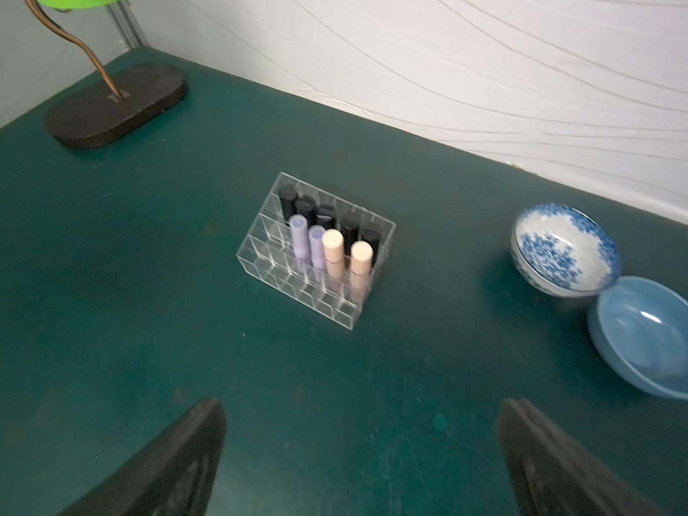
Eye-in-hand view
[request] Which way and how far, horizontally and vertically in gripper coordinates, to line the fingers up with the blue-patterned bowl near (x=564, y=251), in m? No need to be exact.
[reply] The alignment correction needed for the blue-patterned bowl near (x=564, y=251) in the gripper's own frame is 0.26 m to the right and 0.08 m down.
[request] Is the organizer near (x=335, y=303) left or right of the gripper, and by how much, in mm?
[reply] The horizontal offset in the image from the tool tip to the organizer near (x=335, y=303) is 27 mm to the left.
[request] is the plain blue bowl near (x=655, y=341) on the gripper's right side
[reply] yep
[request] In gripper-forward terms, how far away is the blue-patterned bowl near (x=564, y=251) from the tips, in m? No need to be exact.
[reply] Along where the gripper points, the separation between its tips and the blue-patterned bowl near (x=564, y=251) is 0.27 m.
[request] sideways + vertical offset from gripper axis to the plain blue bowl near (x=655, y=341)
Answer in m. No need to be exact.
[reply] The sideways and vertical offset from the gripper's axis to the plain blue bowl near (x=655, y=341) is 0.34 m to the right and 0.14 m down.
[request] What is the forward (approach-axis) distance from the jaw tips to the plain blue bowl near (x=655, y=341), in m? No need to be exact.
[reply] Along the gripper's pointing direction, the plain blue bowl near (x=655, y=341) lies ahead of the fingertips by 0.19 m.
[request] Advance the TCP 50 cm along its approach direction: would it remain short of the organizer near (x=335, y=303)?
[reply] nope
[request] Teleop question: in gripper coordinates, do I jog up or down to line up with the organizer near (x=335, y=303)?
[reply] In the end effector's frame, pointing straight at the organizer near (x=335, y=303) requires the gripper to move down.
